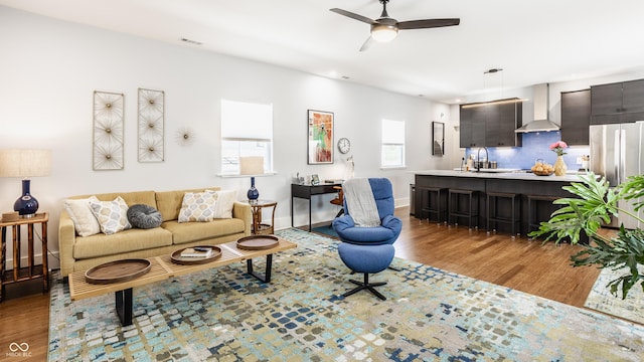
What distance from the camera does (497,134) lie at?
8.30 m

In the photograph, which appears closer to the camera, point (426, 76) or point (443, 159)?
point (426, 76)

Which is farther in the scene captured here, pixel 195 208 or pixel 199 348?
pixel 195 208

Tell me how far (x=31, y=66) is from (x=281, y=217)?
388 centimetres

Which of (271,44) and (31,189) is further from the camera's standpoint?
(271,44)

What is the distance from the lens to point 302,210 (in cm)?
625

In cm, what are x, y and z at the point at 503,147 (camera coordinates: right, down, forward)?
(459, -85, 845)

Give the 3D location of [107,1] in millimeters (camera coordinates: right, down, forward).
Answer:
(-2215, -1852, 3443)

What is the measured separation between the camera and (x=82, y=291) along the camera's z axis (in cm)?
225

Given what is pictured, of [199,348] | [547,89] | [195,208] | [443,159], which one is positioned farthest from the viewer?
[443,159]

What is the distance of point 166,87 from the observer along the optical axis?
184 inches

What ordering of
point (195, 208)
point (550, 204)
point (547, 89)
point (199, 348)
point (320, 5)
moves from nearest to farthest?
point (199, 348), point (320, 5), point (195, 208), point (550, 204), point (547, 89)

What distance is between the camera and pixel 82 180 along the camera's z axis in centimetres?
411

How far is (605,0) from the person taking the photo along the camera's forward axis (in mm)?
3453

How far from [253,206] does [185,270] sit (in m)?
2.22

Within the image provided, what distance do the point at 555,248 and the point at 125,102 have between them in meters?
6.14

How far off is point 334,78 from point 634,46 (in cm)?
472

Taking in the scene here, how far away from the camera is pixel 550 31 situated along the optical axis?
14.1ft

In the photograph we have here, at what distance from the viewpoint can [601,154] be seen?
6.13 meters

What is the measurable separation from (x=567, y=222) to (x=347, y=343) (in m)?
1.61

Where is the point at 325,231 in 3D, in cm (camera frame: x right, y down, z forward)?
(6, 87, 574)

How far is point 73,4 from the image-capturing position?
3520 millimetres

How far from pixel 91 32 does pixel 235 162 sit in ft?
8.16
